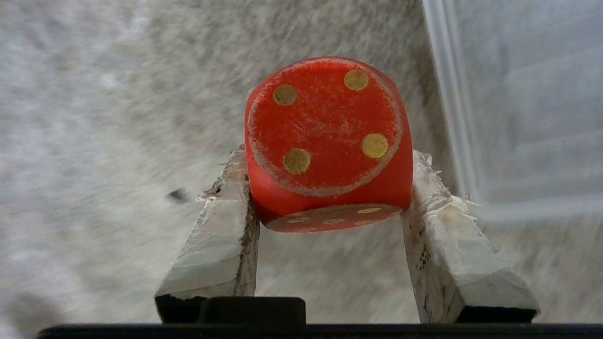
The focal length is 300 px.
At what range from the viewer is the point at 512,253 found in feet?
0.518

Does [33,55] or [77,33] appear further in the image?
[33,55]

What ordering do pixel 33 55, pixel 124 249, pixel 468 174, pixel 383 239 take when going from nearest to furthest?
pixel 468 174
pixel 383 239
pixel 33 55
pixel 124 249

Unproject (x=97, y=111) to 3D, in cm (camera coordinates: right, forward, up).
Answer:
(-15.5, 22.8, 4.5)

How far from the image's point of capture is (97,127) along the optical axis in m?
0.233

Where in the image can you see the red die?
(325,141)

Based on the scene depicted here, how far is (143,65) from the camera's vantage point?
0.656ft

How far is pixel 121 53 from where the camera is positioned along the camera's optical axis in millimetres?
203

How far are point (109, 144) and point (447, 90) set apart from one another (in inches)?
9.44

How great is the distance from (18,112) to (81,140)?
7.2 cm

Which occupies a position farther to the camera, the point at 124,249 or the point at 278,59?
the point at 124,249

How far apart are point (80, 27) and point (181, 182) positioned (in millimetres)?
126

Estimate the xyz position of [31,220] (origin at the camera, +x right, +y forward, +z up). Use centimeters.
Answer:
(-28.0, 31.2, -5.1)

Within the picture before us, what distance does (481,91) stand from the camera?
0.137 metres

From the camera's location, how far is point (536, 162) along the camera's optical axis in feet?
0.456

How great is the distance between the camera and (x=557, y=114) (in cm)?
13.1

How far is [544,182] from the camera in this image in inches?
5.52

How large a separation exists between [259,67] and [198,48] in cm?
4.3
